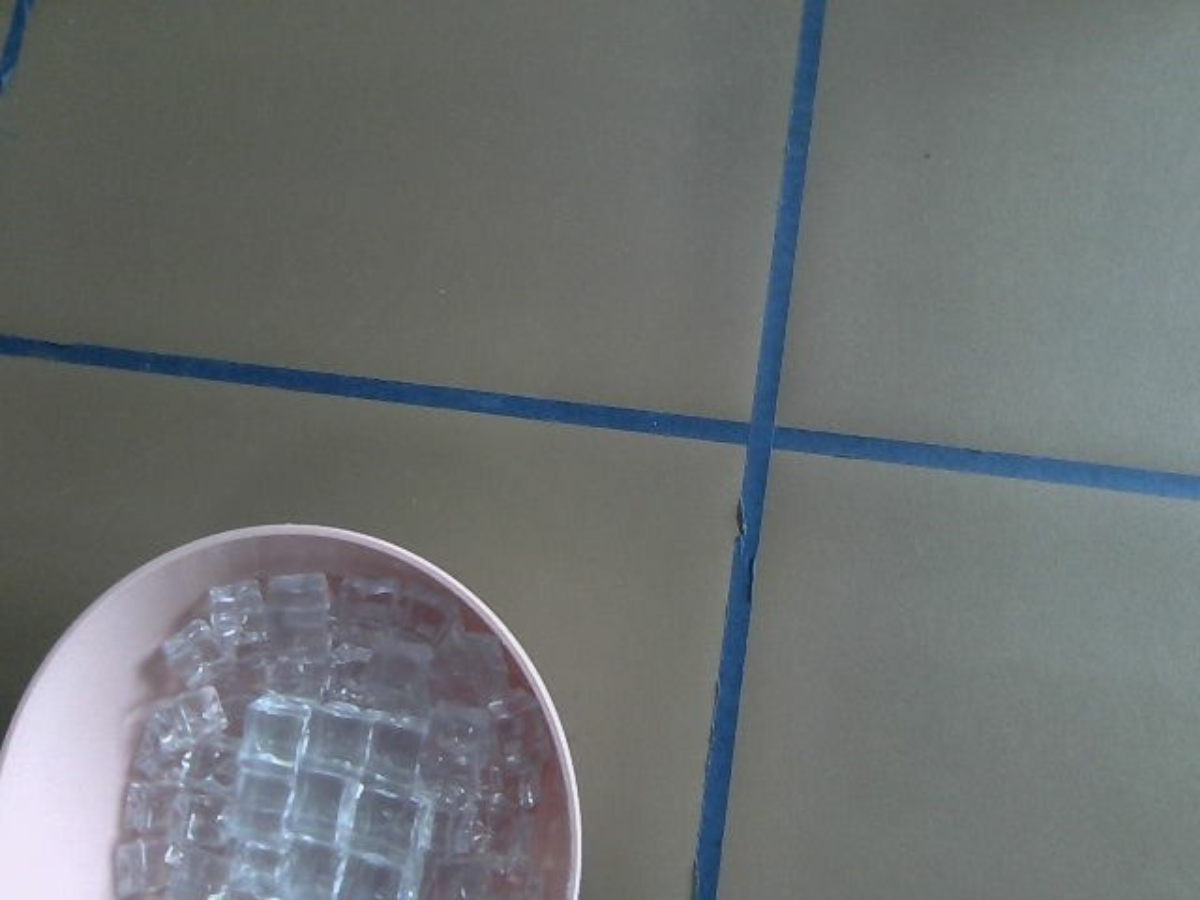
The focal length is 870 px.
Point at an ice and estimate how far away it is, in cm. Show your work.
Pixel: (143, 872)
Edges: (117, 869), (165, 865)
Size in pixels = sqrt((165 - 117)^2 + (869 - 865)^2) = 48 px
Physical size ≈ 1.9 cm
Depth = focal length * physical size / size in pixels = 870 * 1.9 / 48 = 34.4 cm
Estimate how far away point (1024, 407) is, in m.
0.369
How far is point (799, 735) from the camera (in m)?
0.361
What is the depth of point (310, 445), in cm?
40.1
